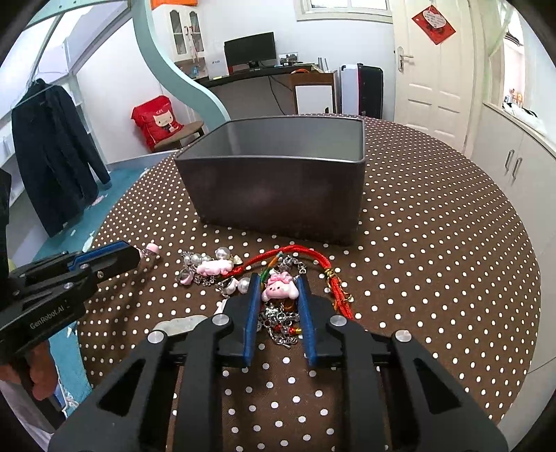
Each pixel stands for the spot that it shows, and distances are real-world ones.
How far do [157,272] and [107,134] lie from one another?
1701 millimetres

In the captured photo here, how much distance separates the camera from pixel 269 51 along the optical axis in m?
1.527

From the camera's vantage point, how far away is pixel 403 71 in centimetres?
128.2

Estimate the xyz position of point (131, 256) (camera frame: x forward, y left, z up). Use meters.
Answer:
(0.135, 0.110, -0.022)

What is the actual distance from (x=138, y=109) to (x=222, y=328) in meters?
1.941

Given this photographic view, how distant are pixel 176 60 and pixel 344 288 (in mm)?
2245

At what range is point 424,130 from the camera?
158.1 cm

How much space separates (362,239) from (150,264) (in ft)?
0.604

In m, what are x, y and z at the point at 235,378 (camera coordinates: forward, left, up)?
(0.097, 0.023, -0.085)

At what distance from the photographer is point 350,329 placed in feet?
0.222

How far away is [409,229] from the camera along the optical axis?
0.517 feet

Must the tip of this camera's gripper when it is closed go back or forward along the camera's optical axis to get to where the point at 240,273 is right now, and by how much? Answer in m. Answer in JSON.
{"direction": "forward", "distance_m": 0.019}

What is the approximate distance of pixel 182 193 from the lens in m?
0.249

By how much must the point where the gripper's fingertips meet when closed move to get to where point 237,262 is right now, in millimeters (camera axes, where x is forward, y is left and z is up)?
(26, 31, 10)

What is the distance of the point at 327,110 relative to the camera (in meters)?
1.374

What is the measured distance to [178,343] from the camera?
64mm

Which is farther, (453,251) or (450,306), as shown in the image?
(453,251)

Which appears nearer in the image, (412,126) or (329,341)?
(329,341)

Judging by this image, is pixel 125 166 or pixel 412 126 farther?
pixel 412 126

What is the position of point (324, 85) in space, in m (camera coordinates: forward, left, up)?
(1.242, -0.327, 0.987)

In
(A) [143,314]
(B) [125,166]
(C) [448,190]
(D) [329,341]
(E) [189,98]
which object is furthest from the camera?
(B) [125,166]

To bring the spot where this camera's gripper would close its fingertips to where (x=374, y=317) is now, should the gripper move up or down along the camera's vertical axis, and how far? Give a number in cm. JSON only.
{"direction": "down", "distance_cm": 1.9}

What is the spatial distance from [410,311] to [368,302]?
0.030 metres

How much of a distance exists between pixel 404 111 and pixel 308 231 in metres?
2.121

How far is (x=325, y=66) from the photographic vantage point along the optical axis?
1562mm

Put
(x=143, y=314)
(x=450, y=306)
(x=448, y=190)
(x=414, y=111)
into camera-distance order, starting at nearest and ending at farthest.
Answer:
(x=450, y=306)
(x=143, y=314)
(x=448, y=190)
(x=414, y=111)

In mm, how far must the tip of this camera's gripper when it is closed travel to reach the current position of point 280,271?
14
